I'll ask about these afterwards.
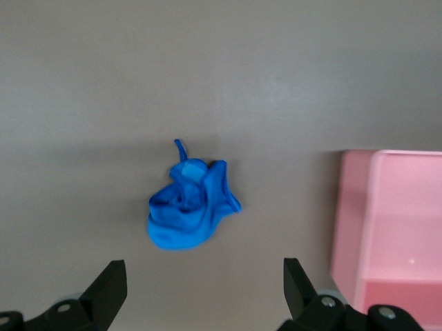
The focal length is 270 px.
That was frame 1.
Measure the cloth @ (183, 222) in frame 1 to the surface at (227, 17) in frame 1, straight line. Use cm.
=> Just about 29.5 cm.
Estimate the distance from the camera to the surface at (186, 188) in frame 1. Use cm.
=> Somewhere near 37.7 cm.
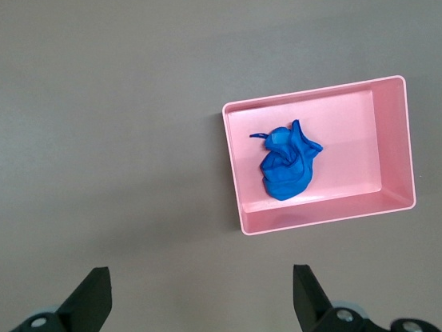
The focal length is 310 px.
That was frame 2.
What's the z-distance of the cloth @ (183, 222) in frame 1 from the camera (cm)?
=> Close to 38.1 cm.
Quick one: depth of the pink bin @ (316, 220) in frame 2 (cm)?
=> It's 58.0 cm away.
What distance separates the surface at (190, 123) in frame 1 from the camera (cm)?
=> Depth: 39.5 cm.
